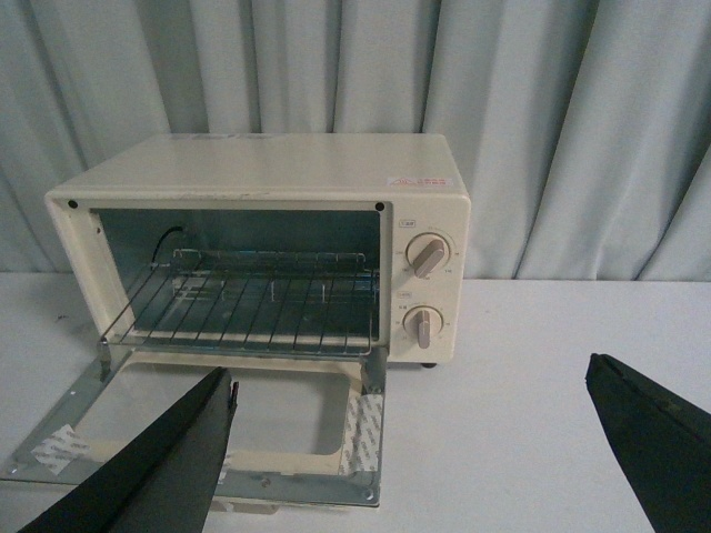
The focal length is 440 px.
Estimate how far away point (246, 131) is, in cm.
52.7
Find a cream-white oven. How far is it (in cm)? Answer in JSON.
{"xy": [292, 261], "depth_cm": 57.1}
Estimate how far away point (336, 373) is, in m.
0.468
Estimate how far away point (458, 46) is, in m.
0.458
